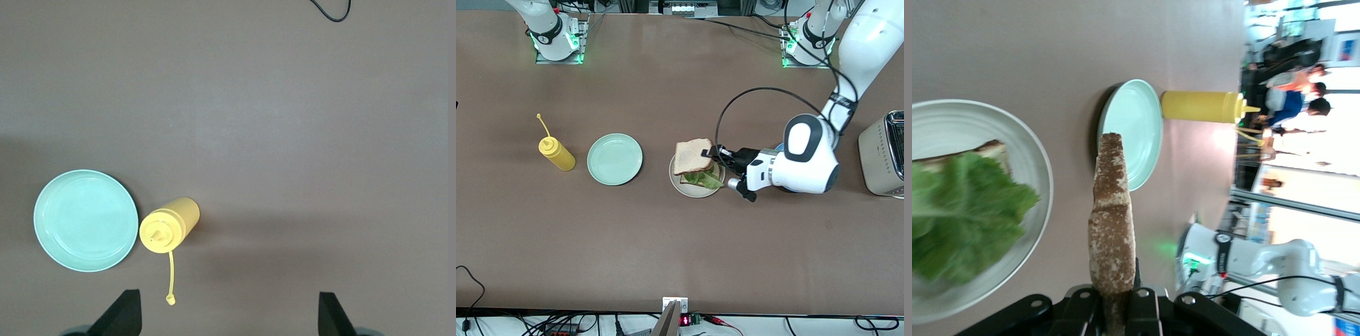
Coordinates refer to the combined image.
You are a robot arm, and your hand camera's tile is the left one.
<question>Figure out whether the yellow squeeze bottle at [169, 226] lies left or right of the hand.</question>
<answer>left</answer>
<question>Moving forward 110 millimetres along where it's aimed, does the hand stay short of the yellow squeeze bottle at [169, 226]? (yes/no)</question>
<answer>yes</answer>
